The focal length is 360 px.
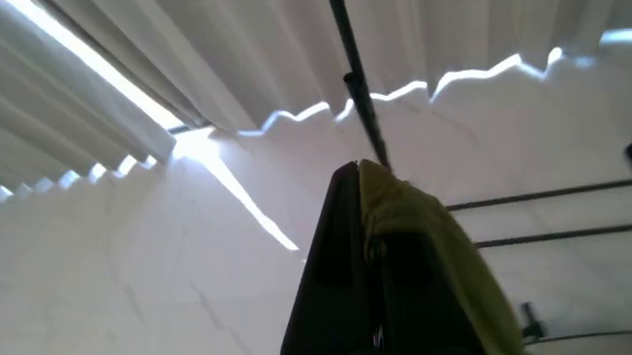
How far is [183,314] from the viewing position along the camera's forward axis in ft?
4.43

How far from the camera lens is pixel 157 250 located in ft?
5.08

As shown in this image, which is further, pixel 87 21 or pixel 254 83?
pixel 254 83

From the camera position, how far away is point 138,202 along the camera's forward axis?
5.698ft

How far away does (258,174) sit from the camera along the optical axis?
61.75 inches

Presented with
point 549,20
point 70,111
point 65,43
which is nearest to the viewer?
point 549,20

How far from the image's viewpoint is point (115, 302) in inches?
58.59

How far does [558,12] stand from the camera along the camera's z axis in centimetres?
117.1

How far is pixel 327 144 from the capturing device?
152.4 cm

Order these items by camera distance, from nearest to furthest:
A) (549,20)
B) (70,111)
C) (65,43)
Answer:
(549,20), (65,43), (70,111)

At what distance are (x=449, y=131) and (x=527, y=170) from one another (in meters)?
0.31

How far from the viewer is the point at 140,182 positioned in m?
1.80

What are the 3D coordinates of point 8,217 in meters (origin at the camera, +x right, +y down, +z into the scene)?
(-1.701, 0.224, 2.025)

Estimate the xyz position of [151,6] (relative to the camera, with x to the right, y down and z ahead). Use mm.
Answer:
(-532, -558, 1184)

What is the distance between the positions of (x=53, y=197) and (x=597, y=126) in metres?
2.52

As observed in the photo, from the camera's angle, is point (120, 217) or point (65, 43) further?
point (120, 217)

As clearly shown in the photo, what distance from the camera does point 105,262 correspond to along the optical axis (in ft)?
5.30

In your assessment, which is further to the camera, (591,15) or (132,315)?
(132,315)

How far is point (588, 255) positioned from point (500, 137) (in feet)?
1.57

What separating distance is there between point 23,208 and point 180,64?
1.38m

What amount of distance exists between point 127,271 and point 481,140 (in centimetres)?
153.6

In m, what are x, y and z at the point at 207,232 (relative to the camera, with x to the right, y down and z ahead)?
(-0.446, 0.228, 1.504)

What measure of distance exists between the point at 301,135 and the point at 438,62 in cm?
63.9
